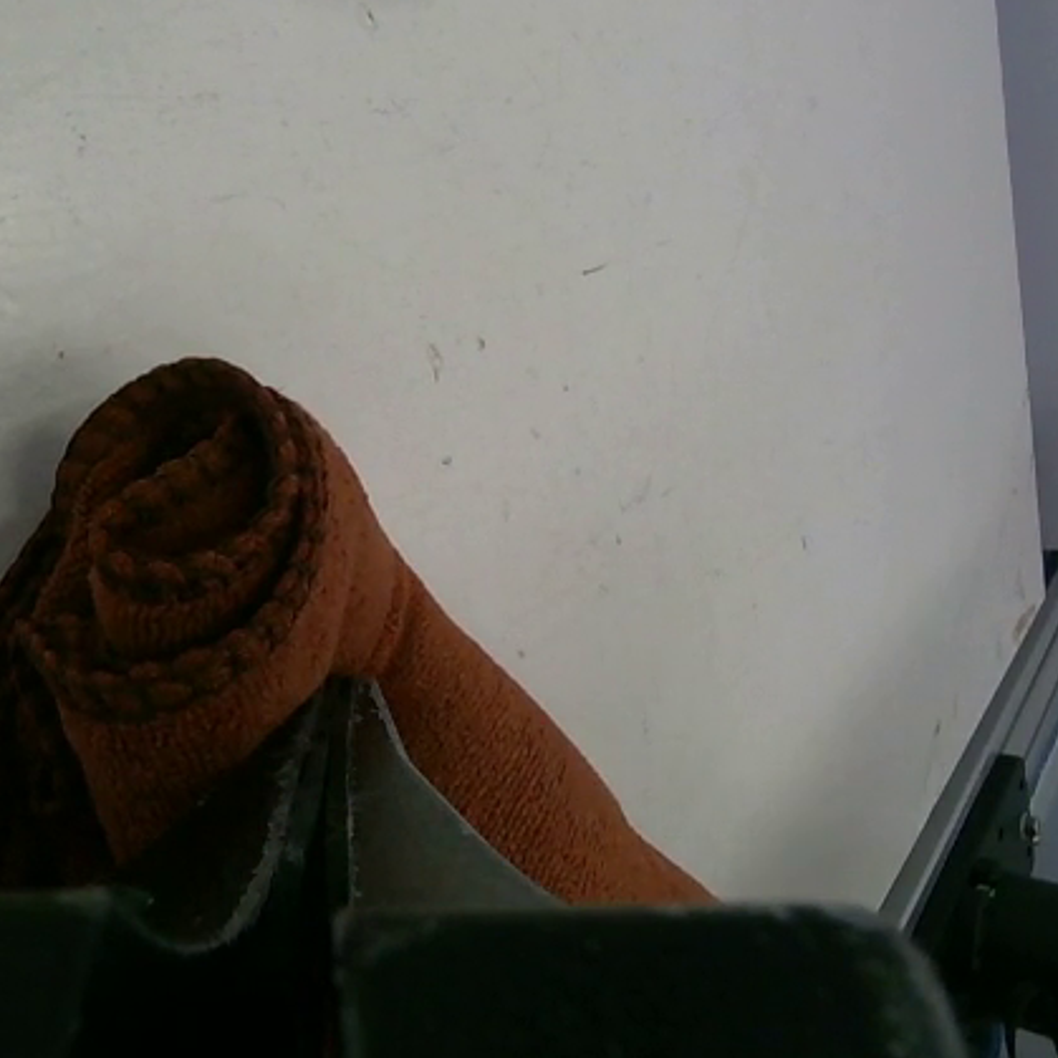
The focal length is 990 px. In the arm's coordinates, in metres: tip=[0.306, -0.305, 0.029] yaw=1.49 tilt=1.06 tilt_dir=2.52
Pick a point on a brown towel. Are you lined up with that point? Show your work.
Brown towel: at (208, 571)
Spot straight below the gripper: (244, 675)
Offset right in the picture ≈ -0.035 m
Offset up in the picture ≈ 0.019 m
Picture right, in the arm's axes = (cos(yaw), sin(yaw)) = (cos(1.49), sin(1.49)) = (0.081, 0.997)
Picture up, in the arm's axes = (-sin(yaw), cos(yaw)) = (-0.997, 0.081)
Move = offset right · picture right + offset up · picture up = -0.035 · (0.081, 0.997) + 0.019 · (-0.997, 0.081) = (-0.022, -0.033) m
Goal = tip + move = (0.306, -0.305) + (-0.022, -0.033) = (0.284, -0.338) m
Distance to move = √((-0.022)² + (-0.033)²) = 0.040 m
Lined up (within 0.02 m)? 0.040 ≥ 0.02, so no
